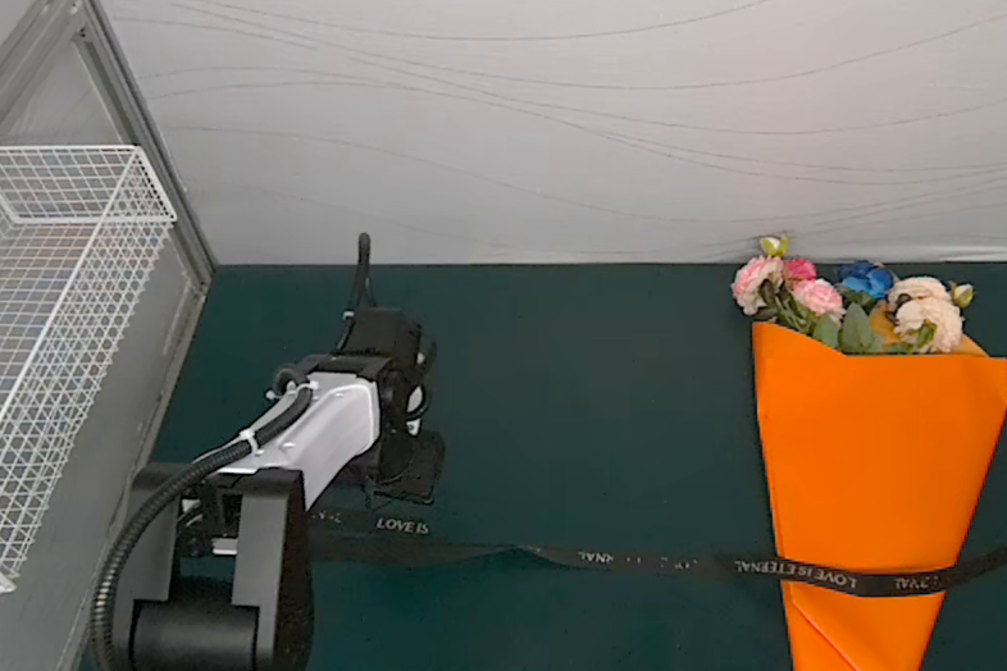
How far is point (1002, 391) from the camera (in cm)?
107.2
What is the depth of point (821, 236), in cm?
124.3
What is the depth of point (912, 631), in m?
0.901
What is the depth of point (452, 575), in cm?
99.1
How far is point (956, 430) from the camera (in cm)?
105.5
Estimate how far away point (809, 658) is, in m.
0.893
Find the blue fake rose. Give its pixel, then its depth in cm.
(875, 281), 117.0 cm
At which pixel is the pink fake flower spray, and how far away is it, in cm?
(755, 283), 116.9 cm
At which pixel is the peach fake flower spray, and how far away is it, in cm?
(924, 315), 112.2 cm
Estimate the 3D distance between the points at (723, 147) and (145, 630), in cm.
85.7
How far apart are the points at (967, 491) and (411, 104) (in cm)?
75.2
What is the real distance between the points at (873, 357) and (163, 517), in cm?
82.8
